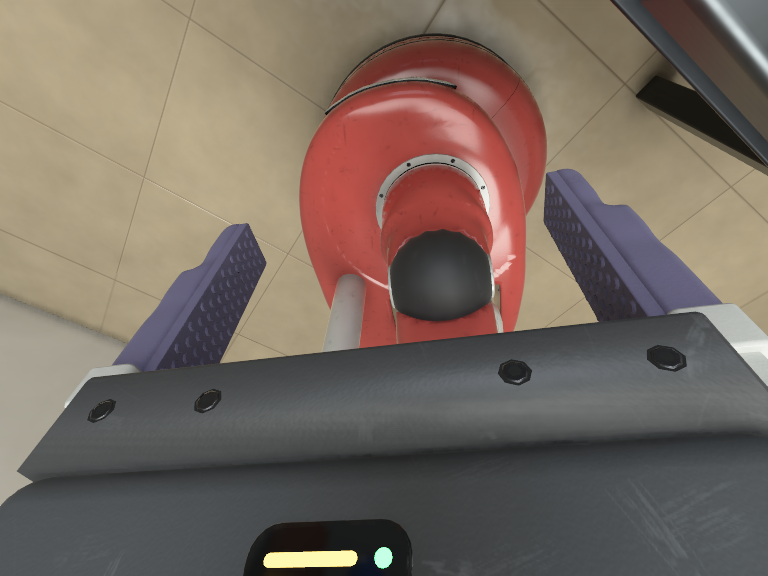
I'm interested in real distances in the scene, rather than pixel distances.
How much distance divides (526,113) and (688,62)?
0.524 metres

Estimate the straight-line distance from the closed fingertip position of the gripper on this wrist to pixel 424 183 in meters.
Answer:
0.360

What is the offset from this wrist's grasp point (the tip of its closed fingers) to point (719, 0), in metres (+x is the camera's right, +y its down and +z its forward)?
(0.135, -0.093, 0.012)

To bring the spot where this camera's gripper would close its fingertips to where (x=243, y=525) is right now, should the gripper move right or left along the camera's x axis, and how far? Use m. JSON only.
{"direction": "left", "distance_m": 0.021}

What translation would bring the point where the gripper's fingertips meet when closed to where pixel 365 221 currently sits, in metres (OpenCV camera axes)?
(-0.032, -0.076, 0.450)

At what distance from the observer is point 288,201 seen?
1020 millimetres

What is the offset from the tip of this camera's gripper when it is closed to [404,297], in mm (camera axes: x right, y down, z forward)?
(18, 35, 260)

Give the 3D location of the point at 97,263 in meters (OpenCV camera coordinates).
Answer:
(-0.853, -0.073, 1.173)

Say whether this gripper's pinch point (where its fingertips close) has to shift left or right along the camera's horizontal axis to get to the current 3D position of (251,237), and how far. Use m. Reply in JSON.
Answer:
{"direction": "left", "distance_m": 0.055}

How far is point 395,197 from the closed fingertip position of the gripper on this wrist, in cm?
36.8

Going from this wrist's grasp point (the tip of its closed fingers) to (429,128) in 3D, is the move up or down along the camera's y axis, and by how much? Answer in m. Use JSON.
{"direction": "up", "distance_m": 0.182}

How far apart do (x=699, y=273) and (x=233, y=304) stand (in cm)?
135.0

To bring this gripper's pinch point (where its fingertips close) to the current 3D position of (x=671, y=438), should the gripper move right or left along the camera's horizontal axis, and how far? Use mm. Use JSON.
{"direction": "right", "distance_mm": 32}

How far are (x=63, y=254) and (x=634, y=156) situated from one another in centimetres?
155.5

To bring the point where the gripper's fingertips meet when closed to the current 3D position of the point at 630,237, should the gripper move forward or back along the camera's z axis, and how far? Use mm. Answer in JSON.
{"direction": "back", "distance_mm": 53}

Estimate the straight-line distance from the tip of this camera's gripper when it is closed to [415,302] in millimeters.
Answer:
256

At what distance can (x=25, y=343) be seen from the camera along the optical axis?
121.4 centimetres

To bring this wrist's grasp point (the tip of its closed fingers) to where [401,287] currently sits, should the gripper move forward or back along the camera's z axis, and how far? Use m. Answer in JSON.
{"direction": "forward", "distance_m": 0.260}

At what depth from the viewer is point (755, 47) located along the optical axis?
0.564 ft

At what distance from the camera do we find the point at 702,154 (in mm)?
902
